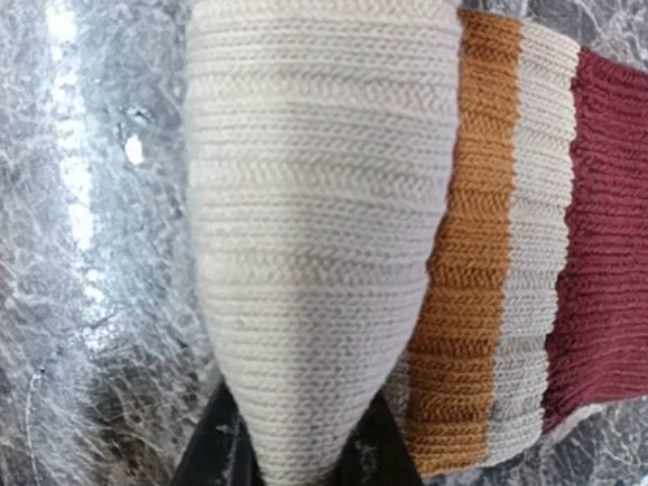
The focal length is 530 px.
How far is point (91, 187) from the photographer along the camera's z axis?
8.7 cm

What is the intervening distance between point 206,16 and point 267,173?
24mm

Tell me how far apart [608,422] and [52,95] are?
139mm

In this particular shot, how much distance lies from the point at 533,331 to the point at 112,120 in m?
0.083

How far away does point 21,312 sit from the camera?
88mm

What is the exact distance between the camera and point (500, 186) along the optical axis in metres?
0.083

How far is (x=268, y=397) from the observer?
6.6cm

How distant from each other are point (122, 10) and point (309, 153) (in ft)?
0.167

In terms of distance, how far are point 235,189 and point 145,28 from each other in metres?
0.042

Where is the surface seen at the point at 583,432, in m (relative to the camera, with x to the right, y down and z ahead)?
(0.061, 0.045, 0.111)

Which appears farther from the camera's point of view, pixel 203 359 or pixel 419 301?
pixel 203 359

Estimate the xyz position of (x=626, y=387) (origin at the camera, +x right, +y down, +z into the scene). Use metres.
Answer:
(0.065, 0.032, 0.100)

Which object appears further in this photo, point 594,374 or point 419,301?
point 594,374

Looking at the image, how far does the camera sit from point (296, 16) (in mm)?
60

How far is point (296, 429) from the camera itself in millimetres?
67

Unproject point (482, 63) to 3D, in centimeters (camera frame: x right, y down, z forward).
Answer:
(2.6, -2.9, 8.1)

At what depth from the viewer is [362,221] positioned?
64 millimetres

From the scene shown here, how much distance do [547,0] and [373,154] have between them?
0.218ft

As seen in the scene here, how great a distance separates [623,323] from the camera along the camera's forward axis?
3.75 inches

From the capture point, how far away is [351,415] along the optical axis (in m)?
0.069
